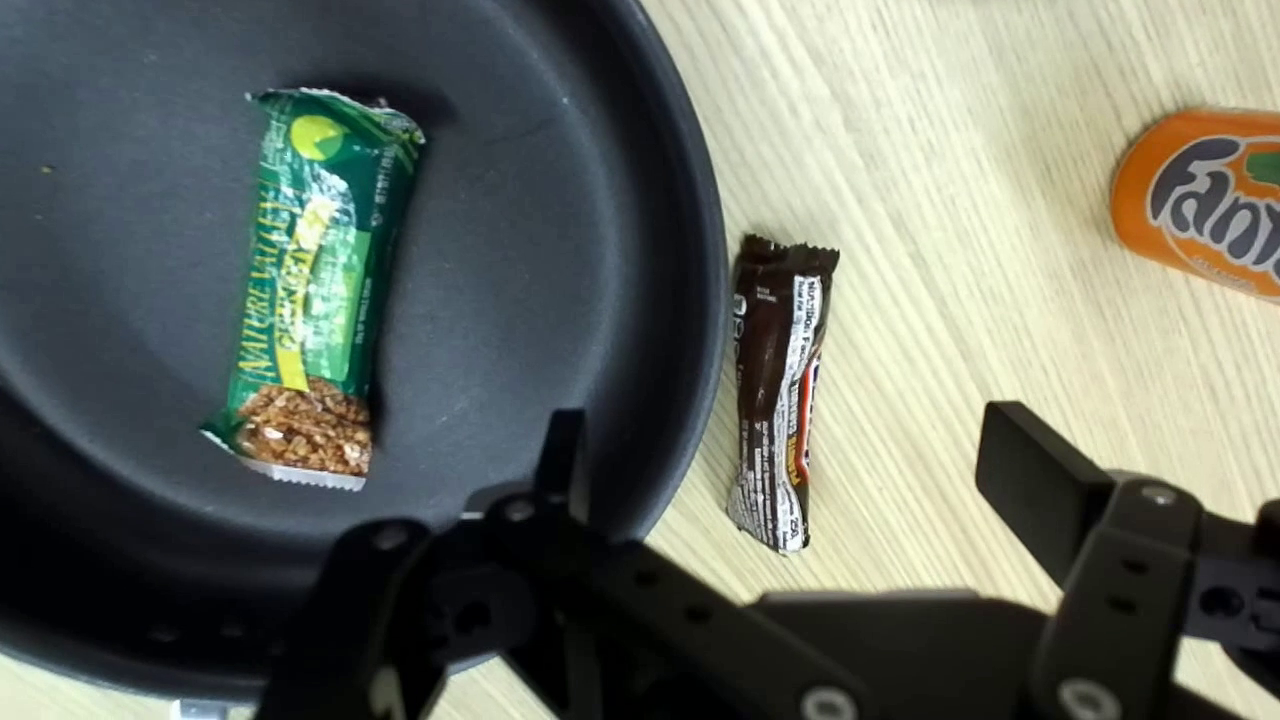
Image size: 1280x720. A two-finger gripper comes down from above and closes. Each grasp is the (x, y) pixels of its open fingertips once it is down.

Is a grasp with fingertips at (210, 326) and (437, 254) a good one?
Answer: Yes

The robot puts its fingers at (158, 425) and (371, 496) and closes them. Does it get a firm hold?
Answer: No

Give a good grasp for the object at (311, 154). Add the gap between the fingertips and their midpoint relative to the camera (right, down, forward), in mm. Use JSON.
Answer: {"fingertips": [[229, 272], [416, 315]], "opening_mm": 62, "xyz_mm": [-110, -20, 250]}

